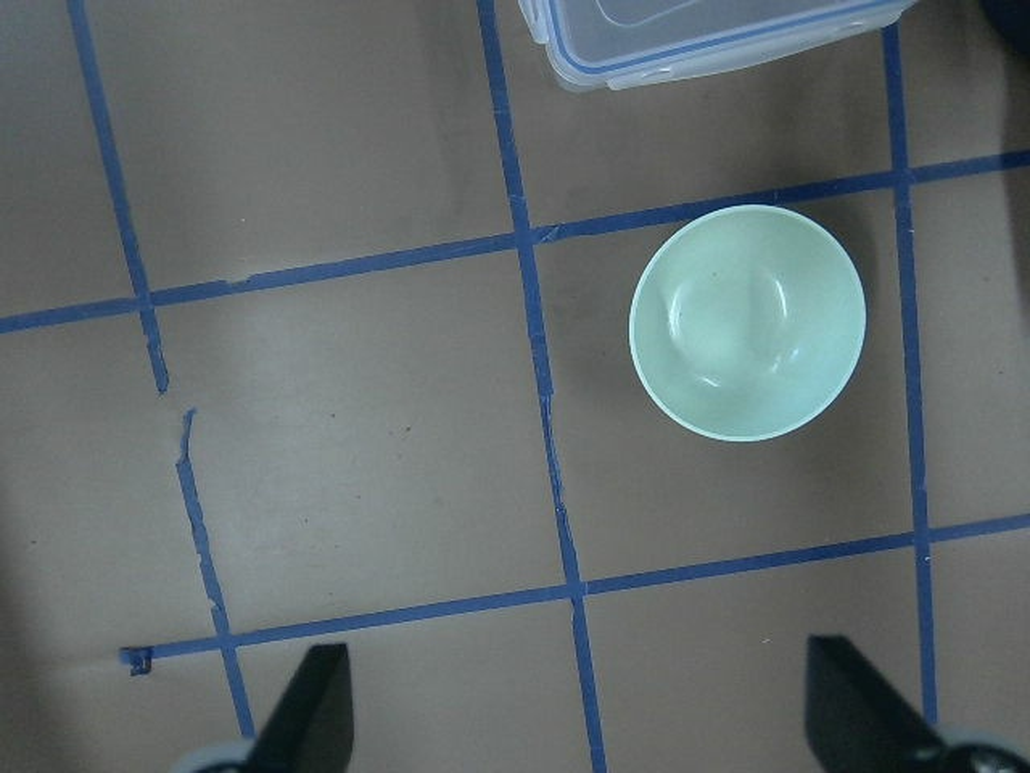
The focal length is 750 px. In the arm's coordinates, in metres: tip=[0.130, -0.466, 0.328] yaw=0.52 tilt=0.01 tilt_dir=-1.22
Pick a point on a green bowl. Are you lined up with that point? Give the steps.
Green bowl: pixel (749, 305)
Spot straight below the gripper: (538, 414)
Error right in the picture ≈ 0.135 m
Error up in the picture ≈ 0.068 m
Picture right, in the arm's axes = (cos(yaw), sin(yaw)) = (cos(0.52), sin(0.52)) = (0.868, 0.497)
Picture up, in the arm's axes = (-sin(yaw), cos(yaw)) = (-0.497, 0.868)
Move = error right * picture right + error up * picture up = 0.135 * (0.868, 0.497) + 0.068 * (-0.497, 0.868) = (0.083, 0.126) m
Target = tip + move = (0.130, -0.466) + (0.083, 0.126) = (0.213, -0.340) m
Distance to move = sqrt(0.083^2 + 0.126^2) = 0.151 m
Lined up (within 0.02 m)? 0.151 >= 0.02, so no
